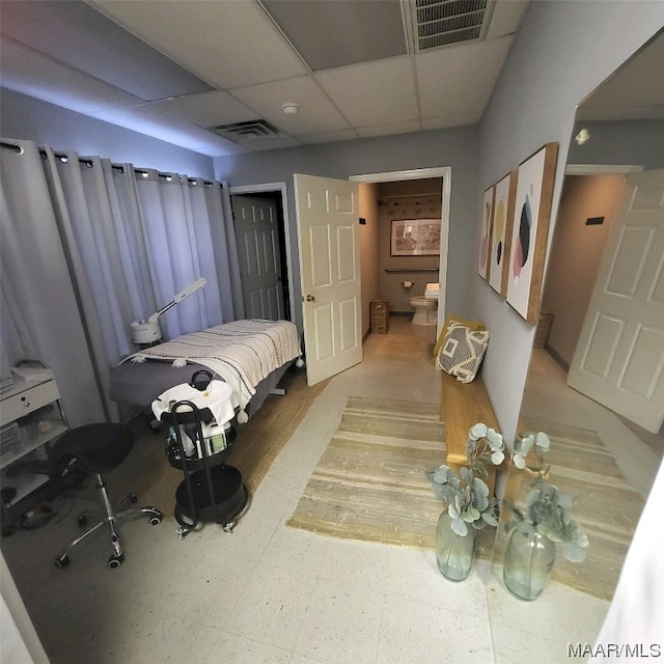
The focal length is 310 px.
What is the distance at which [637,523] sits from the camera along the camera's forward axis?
57cm

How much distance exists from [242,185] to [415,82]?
227 cm

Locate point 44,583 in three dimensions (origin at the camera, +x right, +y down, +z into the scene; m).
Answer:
(-1.32, 1.15, 1.42)

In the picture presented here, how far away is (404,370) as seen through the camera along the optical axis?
137 inches

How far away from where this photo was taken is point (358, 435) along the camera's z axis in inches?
93.4

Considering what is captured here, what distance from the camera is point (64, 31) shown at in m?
1.44

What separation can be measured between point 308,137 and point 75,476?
3.43 meters

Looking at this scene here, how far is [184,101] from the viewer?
86.9 inches

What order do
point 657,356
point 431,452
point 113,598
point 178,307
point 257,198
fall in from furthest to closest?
point 257,198
point 178,307
point 431,452
point 113,598
point 657,356

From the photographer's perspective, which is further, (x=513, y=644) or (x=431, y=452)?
(x=431, y=452)

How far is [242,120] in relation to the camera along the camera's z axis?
2.61 meters

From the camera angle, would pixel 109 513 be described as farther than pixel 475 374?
No

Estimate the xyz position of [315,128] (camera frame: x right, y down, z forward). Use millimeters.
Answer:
(-149, -1884, 2852)

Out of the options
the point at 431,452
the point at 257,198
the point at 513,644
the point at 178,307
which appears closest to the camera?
the point at 513,644

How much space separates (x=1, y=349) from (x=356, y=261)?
2.89 meters

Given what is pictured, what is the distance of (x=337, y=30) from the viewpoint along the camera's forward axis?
1523 mm

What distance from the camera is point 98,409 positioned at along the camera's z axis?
2.27m

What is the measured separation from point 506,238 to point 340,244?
1913 millimetres

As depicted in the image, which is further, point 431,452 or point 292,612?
point 431,452

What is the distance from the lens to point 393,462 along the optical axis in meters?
2.08

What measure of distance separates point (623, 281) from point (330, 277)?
2.61 metres

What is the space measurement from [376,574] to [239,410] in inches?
45.4

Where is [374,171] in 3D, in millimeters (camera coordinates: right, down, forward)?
(448, -1709, 3289)
